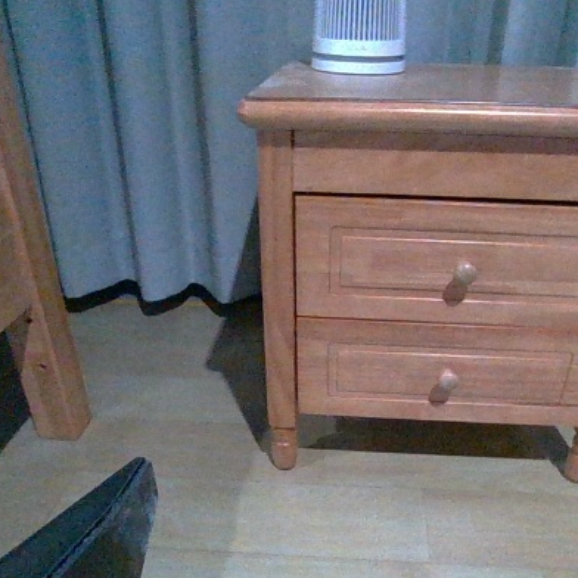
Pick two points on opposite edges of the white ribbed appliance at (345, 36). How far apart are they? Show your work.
True span ~ 11.0 cm
Endpoints: (314, 36), (404, 36)
Apparent span = 404 - 314 = 90 px
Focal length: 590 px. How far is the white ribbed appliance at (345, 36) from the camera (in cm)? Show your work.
Depth = focal length * true span / apparent span = 590 * 11.0 / 90 = 72.1 cm
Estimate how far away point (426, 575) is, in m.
0.660
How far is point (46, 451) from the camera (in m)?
0.803
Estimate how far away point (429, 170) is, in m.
0.560
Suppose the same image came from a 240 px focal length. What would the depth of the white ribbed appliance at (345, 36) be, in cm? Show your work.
Depth = focal length * true span / apparent span = 240 * 11.0 / 90 = 29.3 cm
